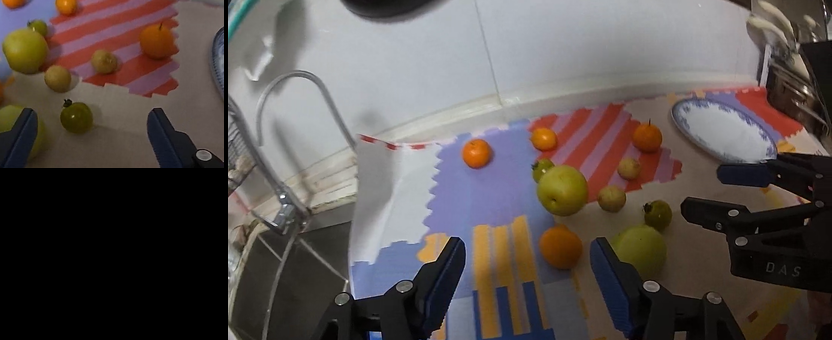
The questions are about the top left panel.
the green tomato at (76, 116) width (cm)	2.9
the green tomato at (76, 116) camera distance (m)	0.177
